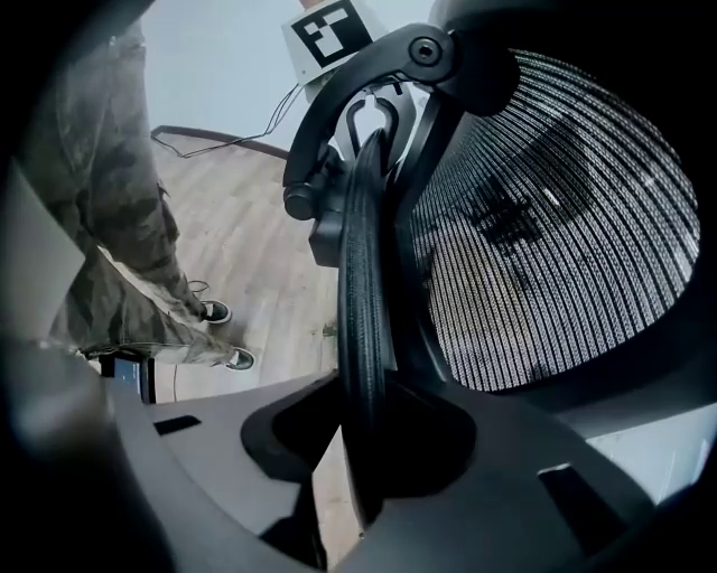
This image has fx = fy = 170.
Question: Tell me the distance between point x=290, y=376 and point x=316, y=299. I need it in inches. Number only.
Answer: 17.6

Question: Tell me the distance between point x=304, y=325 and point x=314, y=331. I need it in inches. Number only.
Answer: 2.6

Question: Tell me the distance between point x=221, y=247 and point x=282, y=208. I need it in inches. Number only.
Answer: 20.6

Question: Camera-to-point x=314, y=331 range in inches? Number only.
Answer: 35.5

